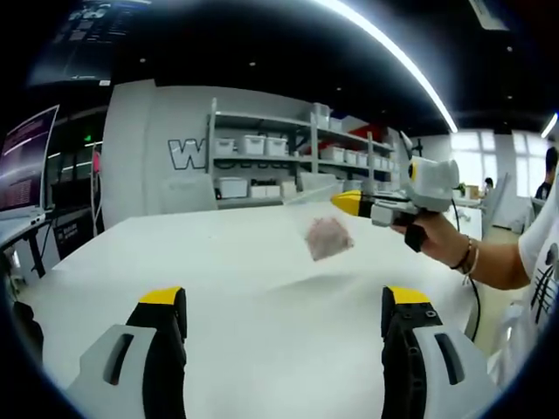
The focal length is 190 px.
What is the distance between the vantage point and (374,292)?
0.796 ft

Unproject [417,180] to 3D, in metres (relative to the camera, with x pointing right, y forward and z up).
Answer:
(0.177, 0.195, 0.037)

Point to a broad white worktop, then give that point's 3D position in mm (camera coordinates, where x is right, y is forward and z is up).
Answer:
(262, 288), at (-32, 276, -129)

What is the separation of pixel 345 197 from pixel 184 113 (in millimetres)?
3042

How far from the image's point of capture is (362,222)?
0.753 m

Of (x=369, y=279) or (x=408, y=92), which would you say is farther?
(x=408, y=92)

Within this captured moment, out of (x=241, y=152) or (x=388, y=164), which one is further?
(x=388, y=164)

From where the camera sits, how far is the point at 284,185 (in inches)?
115.27

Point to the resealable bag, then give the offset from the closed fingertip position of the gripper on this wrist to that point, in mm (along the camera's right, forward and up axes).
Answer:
[327,236], offset (72, 153, 7)

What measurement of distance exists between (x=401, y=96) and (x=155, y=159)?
4673 mm

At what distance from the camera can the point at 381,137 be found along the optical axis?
431.7 centimetres

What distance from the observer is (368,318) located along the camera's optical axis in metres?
0.187

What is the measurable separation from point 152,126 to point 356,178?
388.6 centimetres

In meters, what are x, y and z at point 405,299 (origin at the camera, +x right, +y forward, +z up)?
(0.067, 0.075, -0.050)

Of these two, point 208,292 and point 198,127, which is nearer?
point 208,292

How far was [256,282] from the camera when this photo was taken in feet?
0.968

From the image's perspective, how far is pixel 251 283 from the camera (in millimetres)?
291

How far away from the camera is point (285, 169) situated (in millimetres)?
3354

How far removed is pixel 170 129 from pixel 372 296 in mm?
3056
